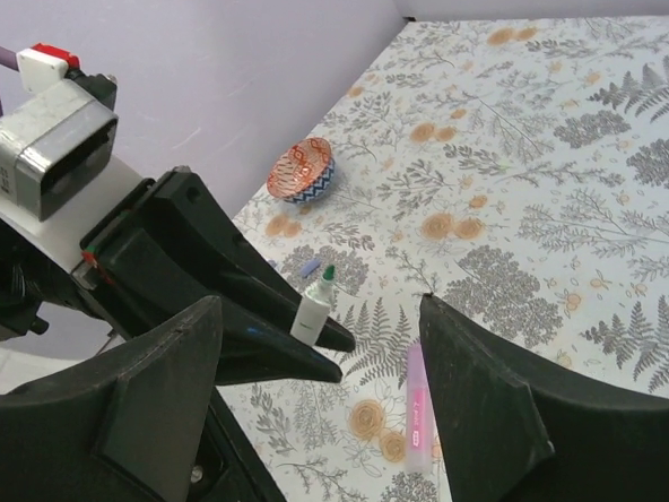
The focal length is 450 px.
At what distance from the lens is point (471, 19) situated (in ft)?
2.463

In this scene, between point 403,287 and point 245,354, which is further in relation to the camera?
point 403,287

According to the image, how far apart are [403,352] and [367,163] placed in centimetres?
32.2

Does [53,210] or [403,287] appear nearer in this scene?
[53,210]

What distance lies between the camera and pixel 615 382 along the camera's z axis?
0.354 meters

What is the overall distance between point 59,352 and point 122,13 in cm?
56.2

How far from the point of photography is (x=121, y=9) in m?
0.623

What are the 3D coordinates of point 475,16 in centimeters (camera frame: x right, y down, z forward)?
(23.8, -39.7, 75.1)

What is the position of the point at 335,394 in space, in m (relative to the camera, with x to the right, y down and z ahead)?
(0.000, 0.156, 0.483)

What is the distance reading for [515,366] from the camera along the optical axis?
0.088m

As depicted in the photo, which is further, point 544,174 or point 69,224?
point 544,174

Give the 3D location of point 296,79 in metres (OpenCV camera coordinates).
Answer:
(-0.070, -0.315, 0.814)

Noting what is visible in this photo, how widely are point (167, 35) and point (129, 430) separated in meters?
0.726

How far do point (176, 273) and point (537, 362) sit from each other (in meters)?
0.156

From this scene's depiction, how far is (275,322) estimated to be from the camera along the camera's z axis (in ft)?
0.752

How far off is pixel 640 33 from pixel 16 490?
699mm

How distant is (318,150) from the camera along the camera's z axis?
702 mm

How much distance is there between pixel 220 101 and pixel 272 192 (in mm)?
210

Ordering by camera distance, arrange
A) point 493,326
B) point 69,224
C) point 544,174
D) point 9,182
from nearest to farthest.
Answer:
point 9,182 < point 69,224 < point 493,326 < point 544,174

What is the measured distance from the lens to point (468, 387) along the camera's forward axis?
0.321 ft

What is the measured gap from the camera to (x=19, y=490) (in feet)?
0.179

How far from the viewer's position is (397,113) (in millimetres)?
712

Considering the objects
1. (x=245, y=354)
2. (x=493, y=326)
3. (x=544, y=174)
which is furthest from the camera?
(x=544, y=174)
